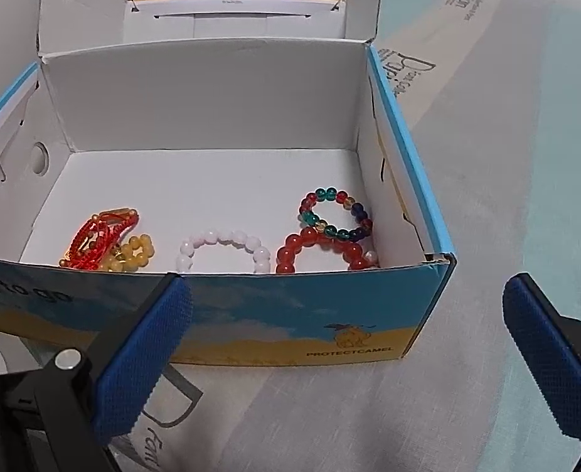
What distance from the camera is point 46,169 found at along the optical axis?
0.348 meters

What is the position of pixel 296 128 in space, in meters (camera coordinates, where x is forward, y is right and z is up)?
(0.373, 0.005, 0.105)

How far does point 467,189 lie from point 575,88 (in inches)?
16.53

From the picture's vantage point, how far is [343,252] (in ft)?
1.006

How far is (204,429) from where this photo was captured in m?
0.228

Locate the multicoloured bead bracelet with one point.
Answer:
[335, 212]

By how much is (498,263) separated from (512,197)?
92mm

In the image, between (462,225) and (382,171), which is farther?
(462,225)

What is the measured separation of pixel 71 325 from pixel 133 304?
72mm

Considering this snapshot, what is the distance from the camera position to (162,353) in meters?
0.095

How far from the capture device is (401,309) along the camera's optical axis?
0.191 m

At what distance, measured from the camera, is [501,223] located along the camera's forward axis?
0.315 meters

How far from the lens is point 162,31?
50.2 cm

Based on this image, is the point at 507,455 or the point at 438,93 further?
the point at 438,93

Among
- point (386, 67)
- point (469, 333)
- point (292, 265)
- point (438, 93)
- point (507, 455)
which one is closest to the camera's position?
point (507, 455)

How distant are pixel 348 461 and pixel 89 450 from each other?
200 millimetres

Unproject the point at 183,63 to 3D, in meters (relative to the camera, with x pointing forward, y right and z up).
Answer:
(0.319, -0.103, 0.152)

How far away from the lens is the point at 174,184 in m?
0.360
